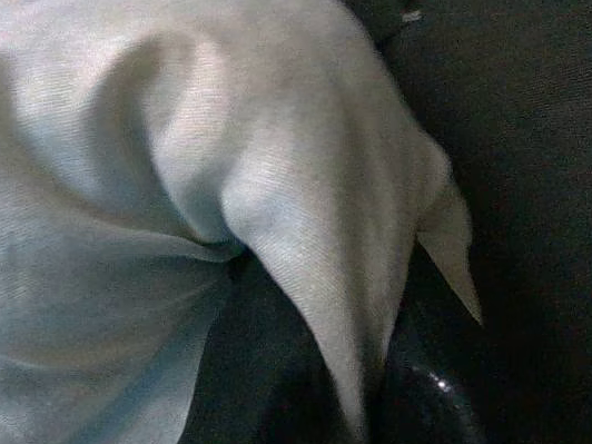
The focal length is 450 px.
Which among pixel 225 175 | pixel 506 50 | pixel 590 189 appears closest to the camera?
pixel 225 175

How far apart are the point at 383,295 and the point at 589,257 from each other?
0.156 m

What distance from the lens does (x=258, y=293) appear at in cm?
6.3

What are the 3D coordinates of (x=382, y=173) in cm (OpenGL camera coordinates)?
(1.2, 0.7, -6.3)

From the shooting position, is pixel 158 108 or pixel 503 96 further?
pixel 503 96

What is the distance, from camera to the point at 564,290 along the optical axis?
192 millimetres

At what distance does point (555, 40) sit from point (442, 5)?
0.300ft

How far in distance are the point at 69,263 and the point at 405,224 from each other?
4.8 centimetres

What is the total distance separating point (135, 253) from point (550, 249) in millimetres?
185

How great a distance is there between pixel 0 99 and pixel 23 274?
24 millimetres

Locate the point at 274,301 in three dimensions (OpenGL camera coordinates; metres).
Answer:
(-0.003, -0.011, -0.061)

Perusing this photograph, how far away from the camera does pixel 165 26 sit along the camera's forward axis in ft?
0.206

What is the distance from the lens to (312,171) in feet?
0.186

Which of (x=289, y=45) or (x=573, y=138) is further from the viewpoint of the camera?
(x=573, y=138)

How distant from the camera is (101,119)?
0.060 meters

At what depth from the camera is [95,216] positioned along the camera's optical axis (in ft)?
0.211

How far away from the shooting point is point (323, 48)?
0.064 metres

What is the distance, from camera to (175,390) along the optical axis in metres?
0.088

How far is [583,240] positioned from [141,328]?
173 millimetres

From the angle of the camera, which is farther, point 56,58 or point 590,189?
point 590,189

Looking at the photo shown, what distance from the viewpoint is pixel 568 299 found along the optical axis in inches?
7.49

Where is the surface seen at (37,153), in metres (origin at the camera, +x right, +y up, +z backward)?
(-0.035, 0.009, -0.061)

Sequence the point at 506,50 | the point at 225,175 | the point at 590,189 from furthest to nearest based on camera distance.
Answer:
the point at 506,50 > the point at 590,189 > the point at 225,175
